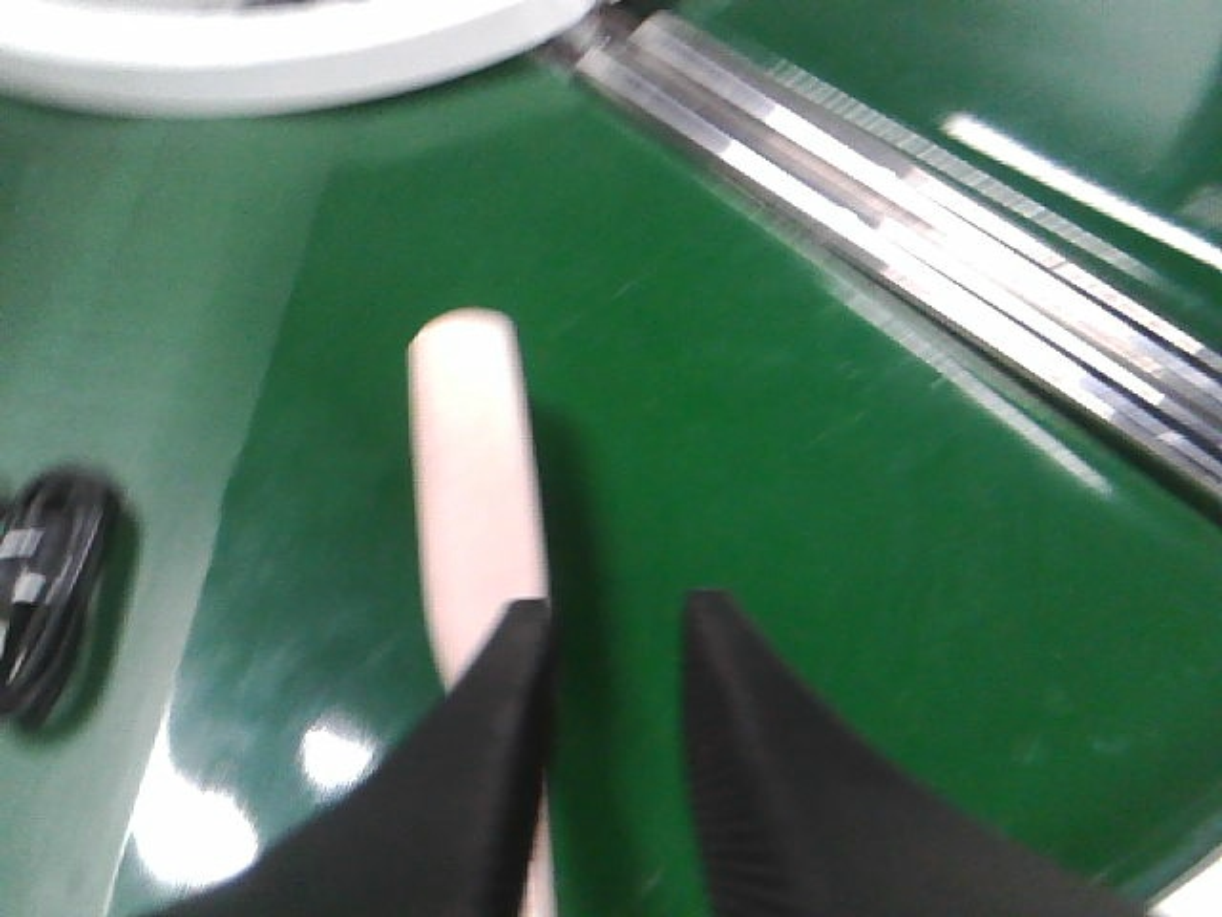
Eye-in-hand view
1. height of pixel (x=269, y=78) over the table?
Approx. 1 inch
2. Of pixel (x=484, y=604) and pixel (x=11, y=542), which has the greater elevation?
Pixel (x=484, y=604)
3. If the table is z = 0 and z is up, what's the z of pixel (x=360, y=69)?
Approx. 1 inch
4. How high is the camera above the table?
Approx. 13 inches
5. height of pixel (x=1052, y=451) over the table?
Approx. 0 inches
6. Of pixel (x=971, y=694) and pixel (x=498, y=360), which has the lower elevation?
Pixel (x=971, y=694)
